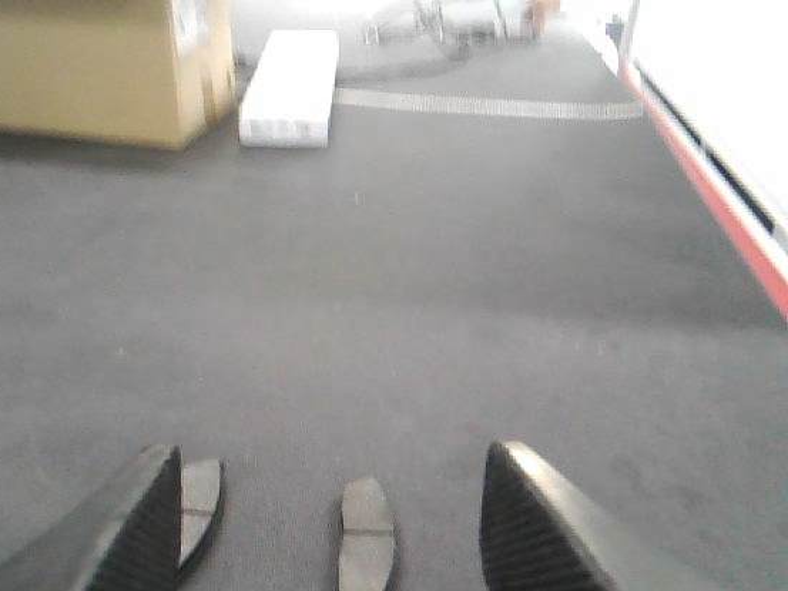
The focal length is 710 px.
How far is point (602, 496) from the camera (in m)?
0.48
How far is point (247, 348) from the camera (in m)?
0.63
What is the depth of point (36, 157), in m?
1.05
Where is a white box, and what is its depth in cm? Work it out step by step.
Location: (285, 110)
Endpoints: (248, 88), (334, 88)
Size in the image = 334 - 248 = 86 px
True size ≈ 14.5 cm
Distance = focal length * true size / size in the image = 710 * 14.5 / 86 = 119.7 cm
